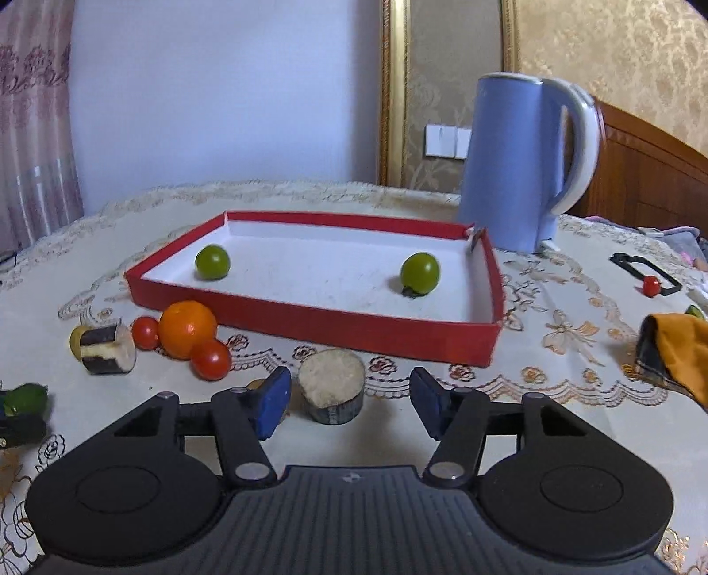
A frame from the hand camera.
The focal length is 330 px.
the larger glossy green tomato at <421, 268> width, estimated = 34 millimeters
